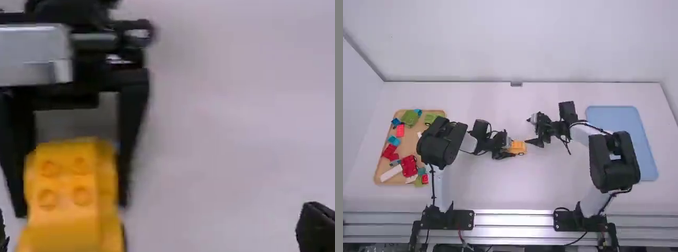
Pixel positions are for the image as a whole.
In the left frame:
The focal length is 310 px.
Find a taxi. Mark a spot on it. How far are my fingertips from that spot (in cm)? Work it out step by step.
Where the fingertips would meet: at (152, 221), depth ≈ 9.5 cm
Taxi: at (65, 218), depth ≈ 14.8 cm
Forward = object depth − fingertip depth = 14.8 − 9.5 = 5.3 cm
Right of the fingertips ≈ -4.2 cm
Down from the fingertips ≈ 1.8 cm
Total distance = √(forward² + right² + down²) = √(5.3² + (-4.2)² + 1.8²) = 7.0 cm
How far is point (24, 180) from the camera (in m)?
0.187
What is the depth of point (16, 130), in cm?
18.6
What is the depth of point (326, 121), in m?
0.267
